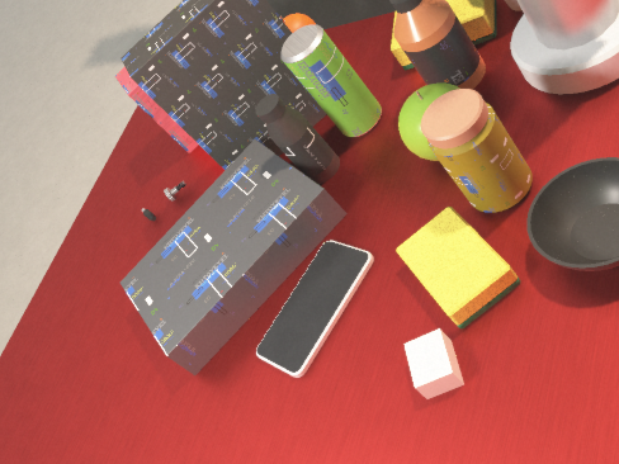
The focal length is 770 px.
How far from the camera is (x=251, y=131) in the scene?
35.78 inches

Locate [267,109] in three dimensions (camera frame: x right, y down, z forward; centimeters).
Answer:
(-4.5, -12.8, 80.2)

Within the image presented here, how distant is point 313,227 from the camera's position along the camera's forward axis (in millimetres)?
802

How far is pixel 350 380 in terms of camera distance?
69.4cm

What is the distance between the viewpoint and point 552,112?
741 mm

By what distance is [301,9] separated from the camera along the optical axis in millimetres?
1478

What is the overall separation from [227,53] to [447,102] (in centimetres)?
28.9

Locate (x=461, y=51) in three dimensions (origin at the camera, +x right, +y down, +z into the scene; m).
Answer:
(0.152, -0.183, 0.789)

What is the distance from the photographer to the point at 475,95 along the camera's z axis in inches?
25.43

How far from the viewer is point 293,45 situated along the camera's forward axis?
31.77 inches

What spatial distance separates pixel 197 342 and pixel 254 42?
0.335 m

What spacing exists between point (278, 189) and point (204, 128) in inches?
5.02

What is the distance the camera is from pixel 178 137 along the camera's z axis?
104.5cm

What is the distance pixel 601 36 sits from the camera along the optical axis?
2.336 ft

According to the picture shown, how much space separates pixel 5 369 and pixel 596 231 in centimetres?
77.0

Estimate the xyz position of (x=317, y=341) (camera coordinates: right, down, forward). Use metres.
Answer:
(0.007, 0.103, 0.730)

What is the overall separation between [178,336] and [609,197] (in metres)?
0.424
